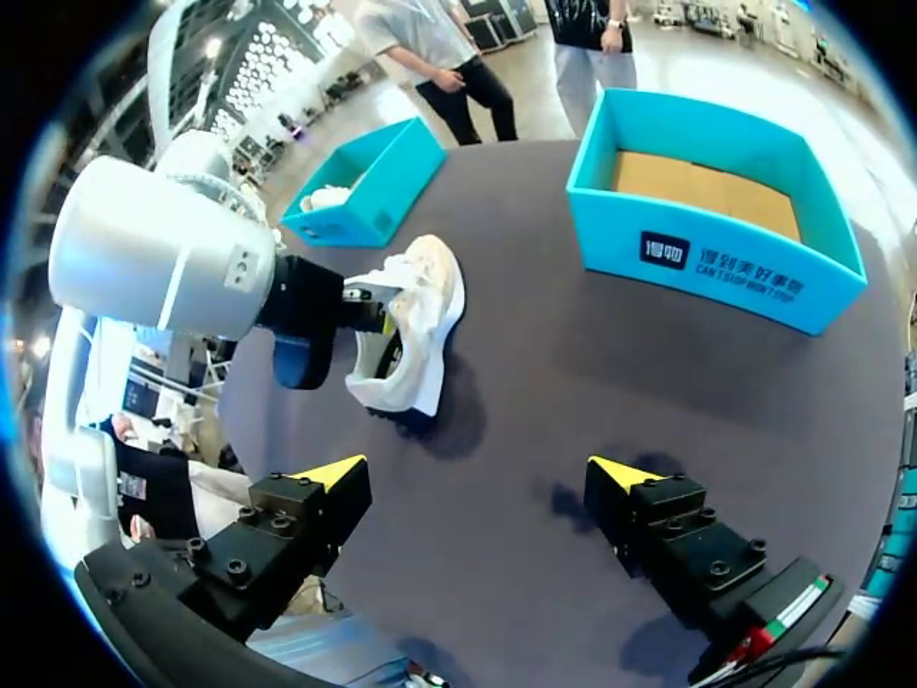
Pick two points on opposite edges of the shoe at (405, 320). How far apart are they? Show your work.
Physical size ≈ 25.3 cm
Opposite edges: (405, 252), (405, 429)
Size in pixels = 429 − 252 = 177 px
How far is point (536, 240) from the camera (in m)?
0.43
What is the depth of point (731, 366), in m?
0.26
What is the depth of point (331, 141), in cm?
380.7
